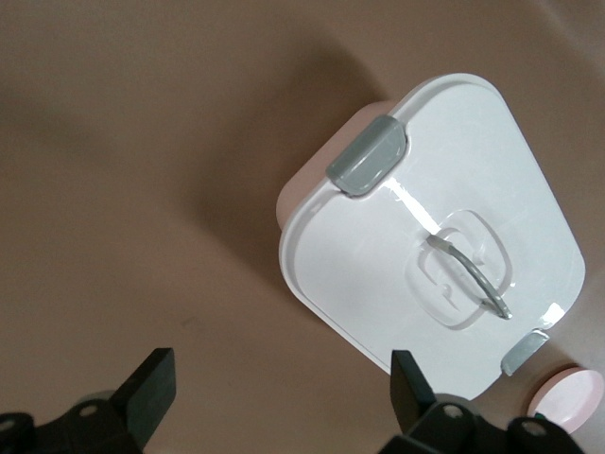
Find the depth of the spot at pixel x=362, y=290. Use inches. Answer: Roughly 12.3 inches.
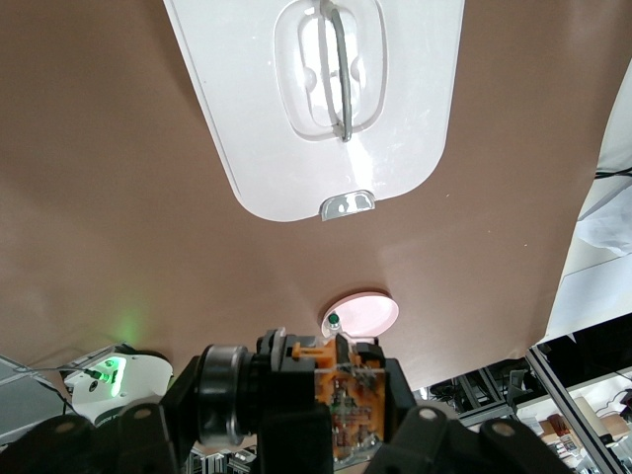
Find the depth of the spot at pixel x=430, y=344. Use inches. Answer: Roughly 41.5 inches.
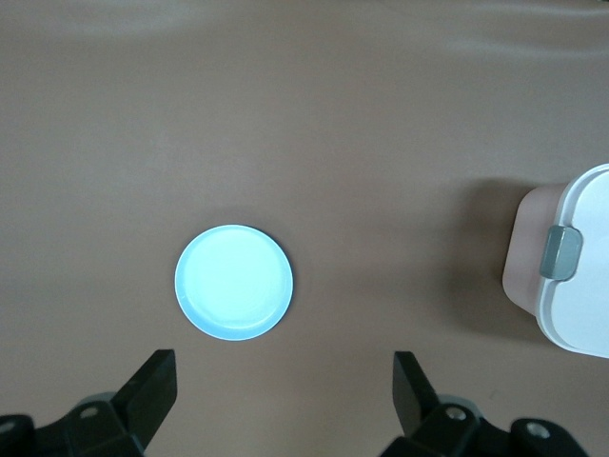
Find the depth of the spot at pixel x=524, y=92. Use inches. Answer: Roughly 22.5 inches.
